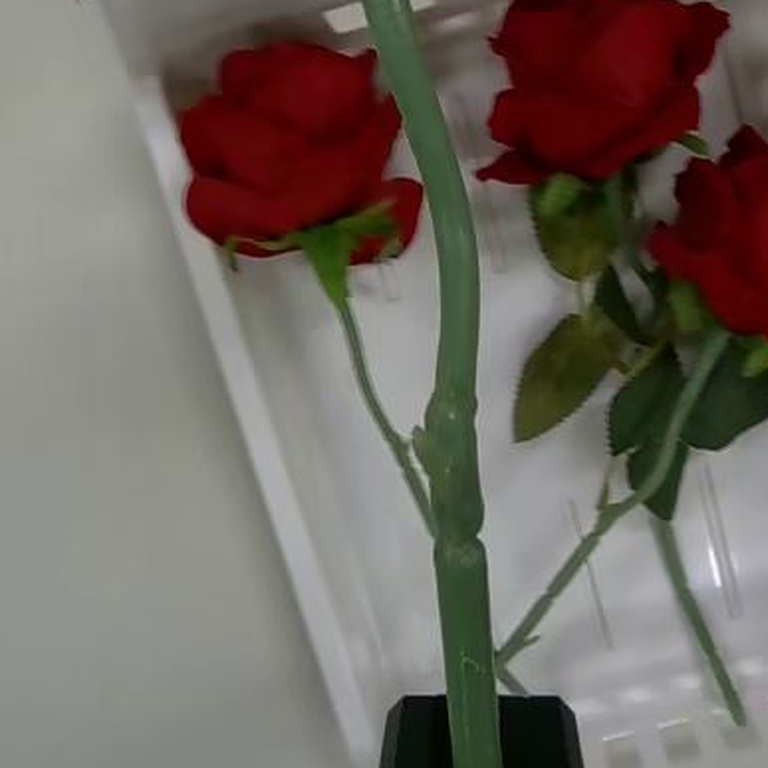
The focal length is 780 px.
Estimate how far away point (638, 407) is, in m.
0.292
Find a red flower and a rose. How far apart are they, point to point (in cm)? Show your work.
Red flower: at (765, 239), depth ~ 24.6 cm
Rose: at (276, 141), depth ~ 25.3 cm
Difference in the image plane ~ 15.9 cm
Depth difference = 25.3 - 24.6 = 0.7 cm
Straight-line distance = sqrt(difference in the image plane**2 + depth difference**2) = sqrt(15.9**2 + 0.7**2) = 15.9 cm
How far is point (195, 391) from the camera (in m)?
0.346
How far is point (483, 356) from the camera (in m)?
0.328
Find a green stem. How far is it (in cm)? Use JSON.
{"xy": [713, 350], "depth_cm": 28.0}
